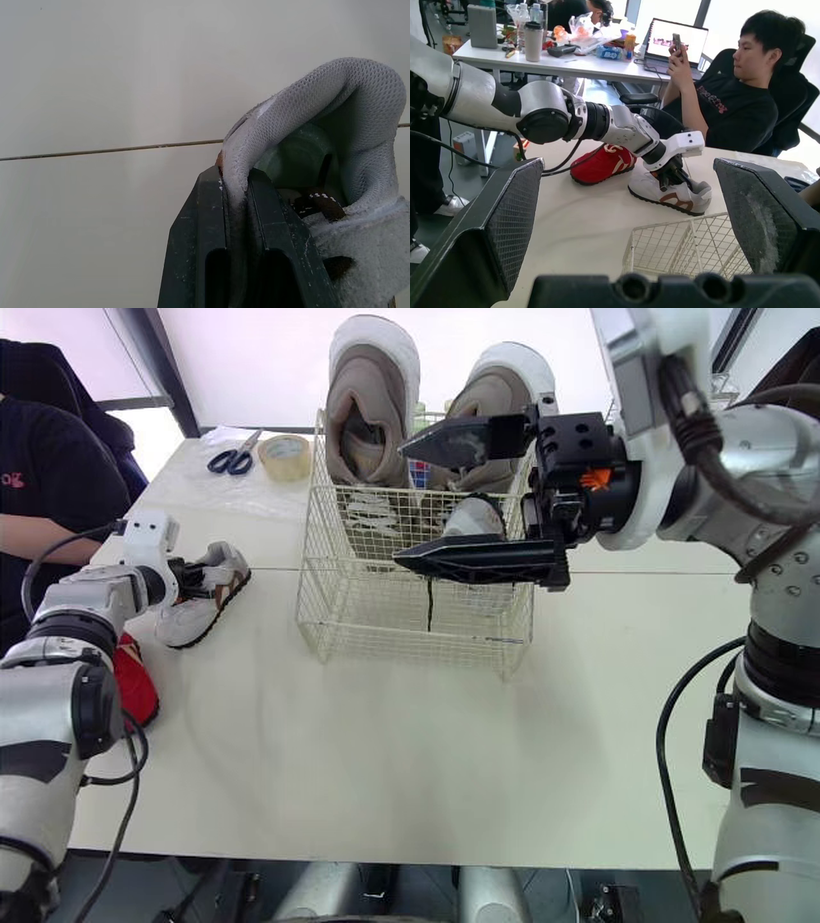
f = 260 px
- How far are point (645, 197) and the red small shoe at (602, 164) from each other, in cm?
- 10.8 cm
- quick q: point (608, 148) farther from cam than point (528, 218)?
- Yes
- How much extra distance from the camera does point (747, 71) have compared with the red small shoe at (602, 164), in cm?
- 43.3 cm
